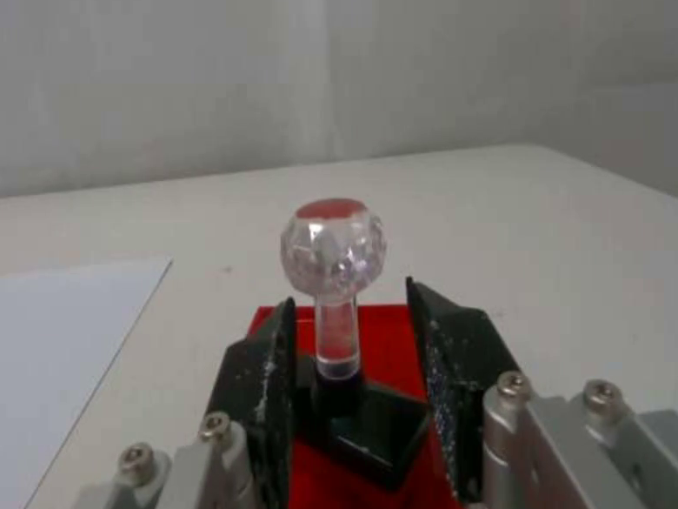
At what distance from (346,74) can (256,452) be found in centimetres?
48.3

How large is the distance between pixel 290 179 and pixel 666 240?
356 mm

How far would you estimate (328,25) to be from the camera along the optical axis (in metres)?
0.504

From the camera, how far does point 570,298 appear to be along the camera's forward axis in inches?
10.12

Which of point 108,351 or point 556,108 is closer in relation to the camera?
point 108,351

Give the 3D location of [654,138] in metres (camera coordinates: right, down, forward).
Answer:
(0.431, -0.119, 0.580)

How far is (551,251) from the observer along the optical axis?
30.9 cm

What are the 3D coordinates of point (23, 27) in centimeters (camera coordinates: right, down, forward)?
(-35.2, -19.0, 45.9)

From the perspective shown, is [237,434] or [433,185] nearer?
[237,434]

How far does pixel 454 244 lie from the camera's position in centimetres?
32.5

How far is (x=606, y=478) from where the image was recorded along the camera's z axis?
2.39 inches

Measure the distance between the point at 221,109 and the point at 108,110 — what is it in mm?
134

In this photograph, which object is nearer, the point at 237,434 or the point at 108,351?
the point at 237,434

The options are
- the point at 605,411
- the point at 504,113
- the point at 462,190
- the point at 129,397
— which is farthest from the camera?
the point at 504,113

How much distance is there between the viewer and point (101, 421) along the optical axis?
7.40 inches

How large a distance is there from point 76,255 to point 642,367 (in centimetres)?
38.8

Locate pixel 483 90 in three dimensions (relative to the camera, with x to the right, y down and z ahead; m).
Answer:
(0.185, -0.158, 0.545)

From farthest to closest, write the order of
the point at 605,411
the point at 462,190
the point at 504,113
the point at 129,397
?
1. the point at 504,113
2. the point at 462,190
3. the point at 129,397
4. the point at 605,411

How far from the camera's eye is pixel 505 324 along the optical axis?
0.235 metres

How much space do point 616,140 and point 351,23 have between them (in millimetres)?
381

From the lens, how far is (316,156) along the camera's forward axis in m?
0.550

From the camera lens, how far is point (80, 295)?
284 mm

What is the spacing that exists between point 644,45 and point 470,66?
0.226 m
